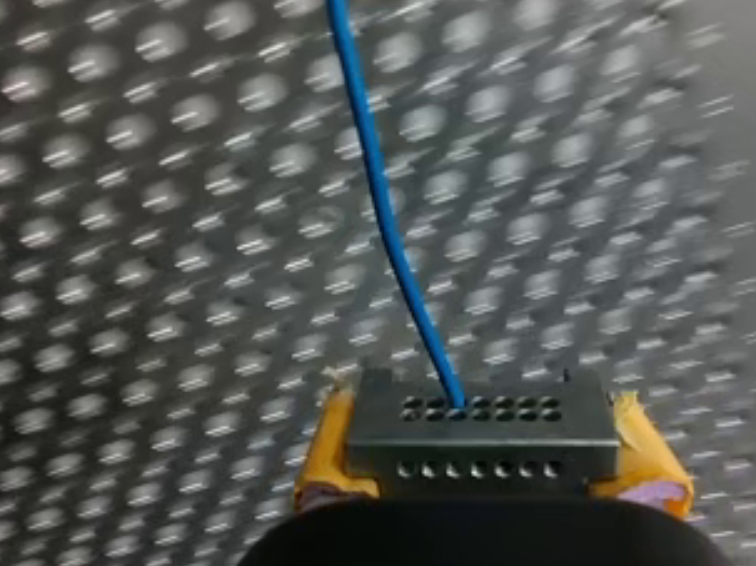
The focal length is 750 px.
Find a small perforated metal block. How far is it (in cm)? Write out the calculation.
Position in the image: (527, 442)
Edges: (350, 432), (615, 432)
Span in pixels = 615 − 350 = 265 px
Real span ≈ 4.0 cm
Depth = focal length × real span ÷ span in pixels = 750 × 4.0 ÷ 265 = 11.3 cm
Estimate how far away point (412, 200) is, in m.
0.23
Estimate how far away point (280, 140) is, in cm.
21.6
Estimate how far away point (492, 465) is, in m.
0.11
